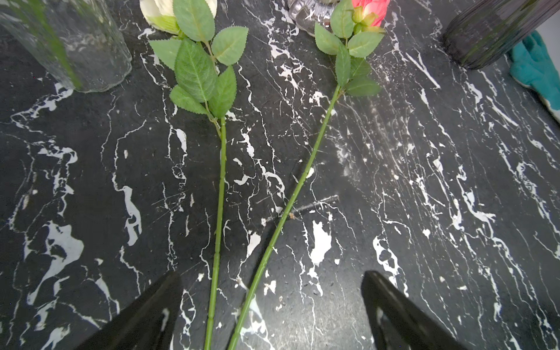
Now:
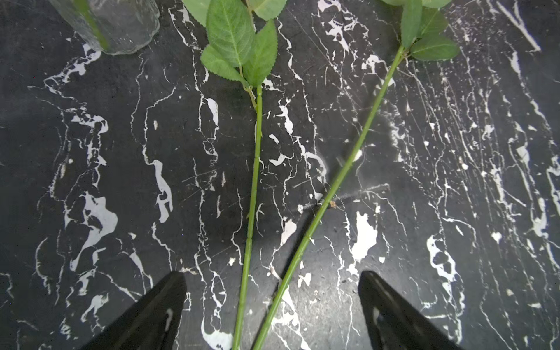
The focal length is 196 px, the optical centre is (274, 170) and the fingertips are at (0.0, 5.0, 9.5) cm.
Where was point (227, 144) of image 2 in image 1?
[195, 168]
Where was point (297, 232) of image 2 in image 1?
[261, 243]
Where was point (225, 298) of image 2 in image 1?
[194, 314]
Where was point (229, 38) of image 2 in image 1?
[195, 79]
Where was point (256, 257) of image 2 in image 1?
[224, 270]
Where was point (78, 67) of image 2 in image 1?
[48, 104]
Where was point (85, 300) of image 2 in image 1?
[42, 335]
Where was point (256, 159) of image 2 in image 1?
[222, 180]
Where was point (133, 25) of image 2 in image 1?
[107, 68]
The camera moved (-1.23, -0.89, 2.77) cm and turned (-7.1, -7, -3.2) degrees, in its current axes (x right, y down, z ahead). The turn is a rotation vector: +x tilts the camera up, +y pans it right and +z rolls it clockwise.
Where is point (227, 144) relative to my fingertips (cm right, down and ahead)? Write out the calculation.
In image 1: (195, 168)
Lens distortion: small
Corrected for the turn = (195, 168) rotated by (7.1, 7, 3.2) degrees = (222, 140)
Parallax in x = 222 - 227 = -5 px, too small to triangulate
Depth ≈ 18.6 cm
Right of the camera ≈ -4.4 cm
Down from the camera ≈ -2.3 cm
From the fingertips = (right, down, depth) - fingertips = (-4.4, -2.3, 18.6) - (0.0, 5.0, 9.5) = (-4.4, -7.3, 9.1) cm
Is that point where the fingertips would close? no
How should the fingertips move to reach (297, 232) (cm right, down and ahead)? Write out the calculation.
In image 1: (261, 243)
Lens distortion: small
Corrected for the turn = (261, 243) rotated by (7.1, 7, 3.2) degrees = (282, 216)
Parallax in y = 216 - 232 = -16 px
Pixels from centre = 216 - 170 = 46 px
Depth = (focal length · move down - pixels from centre · move ahead) / parallax = (196 · (-0.89) - 46 · 2.77) / (-16) = (-174.44 - 127.42) / (-16) = -301.86 / (-16) = 18.9 cm
Right of the camera ≈ 2.2 cm
Down from the camera ≈ 5.5 cm
From the fingertips = (right, down, depth) - fingertips = (2.2, 5.5, 18.9) - (0.0, 5.0, 9.5) = (2.2, 0.5, 9.4) cm
Is that point where the fingertips would close? no
